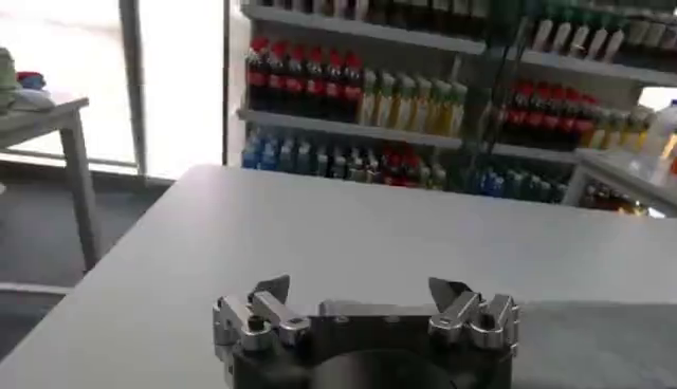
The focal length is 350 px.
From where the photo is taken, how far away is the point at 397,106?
1351 mm

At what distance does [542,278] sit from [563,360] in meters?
0.14

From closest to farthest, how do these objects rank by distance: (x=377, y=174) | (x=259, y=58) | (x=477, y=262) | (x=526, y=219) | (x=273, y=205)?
(x=477, y=262) → (x=273, y=205) → (x=526, y=219) → (x=259, y=58) → (x=377, y=174)

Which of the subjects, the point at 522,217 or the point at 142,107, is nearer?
the point at 522,217

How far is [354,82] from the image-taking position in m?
1.31

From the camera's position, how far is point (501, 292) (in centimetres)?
41.6

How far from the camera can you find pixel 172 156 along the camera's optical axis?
6.663 feet

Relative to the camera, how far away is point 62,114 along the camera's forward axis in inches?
34.05

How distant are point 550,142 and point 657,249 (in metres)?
1.00

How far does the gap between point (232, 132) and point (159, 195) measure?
1.05 meters

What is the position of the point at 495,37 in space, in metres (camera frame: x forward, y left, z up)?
(1.235, -0.556, 0.576)

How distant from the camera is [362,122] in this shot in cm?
136.5

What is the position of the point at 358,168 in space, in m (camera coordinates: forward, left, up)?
(1.423, -0.075, 0.124)

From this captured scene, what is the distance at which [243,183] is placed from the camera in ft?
1.93

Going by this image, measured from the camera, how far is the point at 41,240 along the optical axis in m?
1.59

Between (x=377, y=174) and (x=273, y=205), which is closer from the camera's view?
(x=273, y=205)

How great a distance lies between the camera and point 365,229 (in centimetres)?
50.6

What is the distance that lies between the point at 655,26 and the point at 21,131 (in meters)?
2.02

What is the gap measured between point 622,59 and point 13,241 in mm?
2709

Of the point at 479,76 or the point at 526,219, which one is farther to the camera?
the point at 479,76

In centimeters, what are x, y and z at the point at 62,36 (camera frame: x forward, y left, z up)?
(174.8, 139.5, 82.0)

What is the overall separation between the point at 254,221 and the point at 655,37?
1.70m

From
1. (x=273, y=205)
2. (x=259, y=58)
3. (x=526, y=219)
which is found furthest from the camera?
(x=259, y=58)
